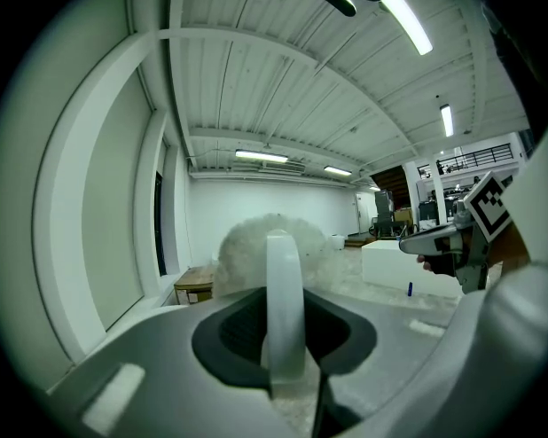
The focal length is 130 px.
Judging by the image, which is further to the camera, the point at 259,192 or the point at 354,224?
the point at 354,224

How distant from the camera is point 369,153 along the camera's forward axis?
2965mm

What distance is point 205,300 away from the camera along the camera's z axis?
1.08m

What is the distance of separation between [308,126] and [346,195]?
392.8 cm

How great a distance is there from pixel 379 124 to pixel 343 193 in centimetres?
343.9

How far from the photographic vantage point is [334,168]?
127.93 inches

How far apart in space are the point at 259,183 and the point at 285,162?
0.96 meters

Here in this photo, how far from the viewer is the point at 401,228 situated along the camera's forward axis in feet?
10.88

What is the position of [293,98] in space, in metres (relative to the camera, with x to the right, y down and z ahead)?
(0.266, -1.744, 1.559)

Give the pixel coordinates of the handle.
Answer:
[284, 304]

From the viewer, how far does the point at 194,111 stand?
4.986ft

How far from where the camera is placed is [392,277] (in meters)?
1.38

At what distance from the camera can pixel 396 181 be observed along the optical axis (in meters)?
3.70

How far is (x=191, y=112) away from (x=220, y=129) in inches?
22.35

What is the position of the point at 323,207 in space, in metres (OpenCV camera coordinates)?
(1.737, -0.397, 4.565)

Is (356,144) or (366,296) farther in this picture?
(356,144)

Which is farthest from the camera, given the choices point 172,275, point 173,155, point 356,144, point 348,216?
point 348,216

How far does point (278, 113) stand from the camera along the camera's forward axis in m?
1.78
